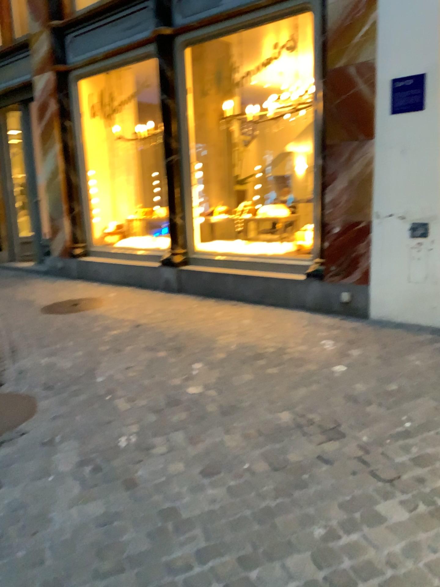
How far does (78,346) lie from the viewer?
4.16m

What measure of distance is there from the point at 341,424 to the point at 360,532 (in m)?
0.81

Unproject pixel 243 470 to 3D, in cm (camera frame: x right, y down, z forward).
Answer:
(11, 83, 221)

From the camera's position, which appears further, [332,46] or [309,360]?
[332,46]

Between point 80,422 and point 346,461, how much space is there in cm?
149

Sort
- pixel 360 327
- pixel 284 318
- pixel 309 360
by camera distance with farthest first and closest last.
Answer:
pixel 284 318 → pixel 360 327 → pixel 309 360

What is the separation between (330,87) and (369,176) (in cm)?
90

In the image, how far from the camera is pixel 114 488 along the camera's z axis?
2148mm

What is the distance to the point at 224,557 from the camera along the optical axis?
1.71 meters

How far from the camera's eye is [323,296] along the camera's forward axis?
4863 mm

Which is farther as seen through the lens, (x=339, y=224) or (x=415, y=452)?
(x=339, y=224)

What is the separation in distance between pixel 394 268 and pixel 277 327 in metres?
1.15

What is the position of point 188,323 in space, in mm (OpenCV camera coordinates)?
(-292, 341, 4605)

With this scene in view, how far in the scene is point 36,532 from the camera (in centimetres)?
190

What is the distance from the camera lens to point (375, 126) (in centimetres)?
419

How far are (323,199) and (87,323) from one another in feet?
8.61

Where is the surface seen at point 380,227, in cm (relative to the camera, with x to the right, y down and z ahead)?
(142, -53, 432)

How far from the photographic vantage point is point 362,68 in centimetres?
419

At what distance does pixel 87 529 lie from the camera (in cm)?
189

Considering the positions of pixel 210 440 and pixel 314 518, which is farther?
pixel 210 440

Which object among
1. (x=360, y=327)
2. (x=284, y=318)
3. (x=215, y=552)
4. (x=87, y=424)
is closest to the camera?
(x=215, y=552)

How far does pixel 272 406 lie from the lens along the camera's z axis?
283cm

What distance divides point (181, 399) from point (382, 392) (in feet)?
3.99
